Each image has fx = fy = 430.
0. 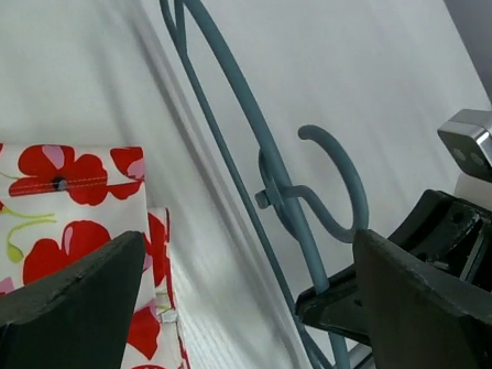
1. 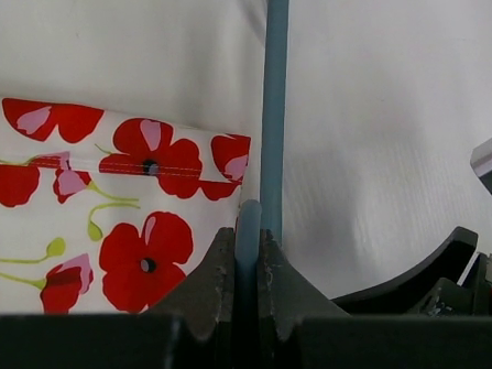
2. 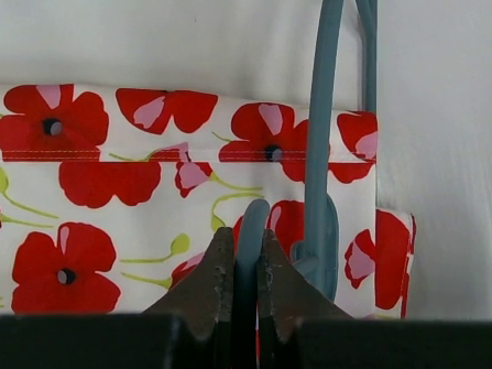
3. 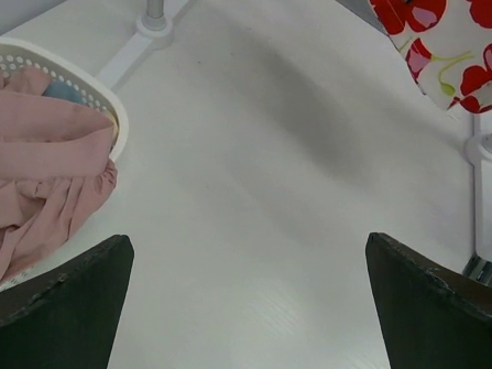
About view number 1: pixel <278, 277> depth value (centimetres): 10
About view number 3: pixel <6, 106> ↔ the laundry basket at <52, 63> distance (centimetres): 12
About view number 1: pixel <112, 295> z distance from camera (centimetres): 25
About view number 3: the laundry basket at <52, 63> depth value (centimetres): 50
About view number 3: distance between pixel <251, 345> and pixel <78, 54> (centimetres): 46
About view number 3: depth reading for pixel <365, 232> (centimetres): 56
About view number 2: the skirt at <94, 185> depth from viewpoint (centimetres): 23
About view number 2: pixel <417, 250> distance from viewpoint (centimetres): 26
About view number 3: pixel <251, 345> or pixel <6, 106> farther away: pixel <251, 345>
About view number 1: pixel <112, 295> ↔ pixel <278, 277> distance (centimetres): 18
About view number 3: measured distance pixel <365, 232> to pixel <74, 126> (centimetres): 37
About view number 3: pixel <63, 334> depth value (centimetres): 10
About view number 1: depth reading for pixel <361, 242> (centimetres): 29
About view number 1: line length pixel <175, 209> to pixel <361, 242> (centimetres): 13
